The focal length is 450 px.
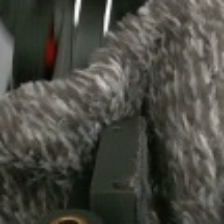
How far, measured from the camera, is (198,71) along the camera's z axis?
0.087m

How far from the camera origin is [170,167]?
84 mm

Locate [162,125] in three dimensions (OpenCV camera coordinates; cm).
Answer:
(1.0, 0.3, 8.9)

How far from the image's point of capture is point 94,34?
0.402 ft

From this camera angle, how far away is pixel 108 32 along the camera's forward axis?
0.107 meters

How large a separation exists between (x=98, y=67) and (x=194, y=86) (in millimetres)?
23

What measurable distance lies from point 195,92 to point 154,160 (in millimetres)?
16

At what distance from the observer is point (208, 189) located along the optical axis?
80 millimetres

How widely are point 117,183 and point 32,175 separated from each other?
3.2 centimetres

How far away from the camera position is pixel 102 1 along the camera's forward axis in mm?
124

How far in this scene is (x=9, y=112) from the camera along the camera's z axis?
9.5 cm

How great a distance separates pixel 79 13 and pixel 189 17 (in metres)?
0.045

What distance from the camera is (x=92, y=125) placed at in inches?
3.71

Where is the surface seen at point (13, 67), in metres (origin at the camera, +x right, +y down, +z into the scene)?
(-0.027, -0.012, 0.129)

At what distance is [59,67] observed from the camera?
12.3 cm

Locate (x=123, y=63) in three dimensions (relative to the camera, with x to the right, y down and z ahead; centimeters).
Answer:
(0.3, -1.1, 9.8)
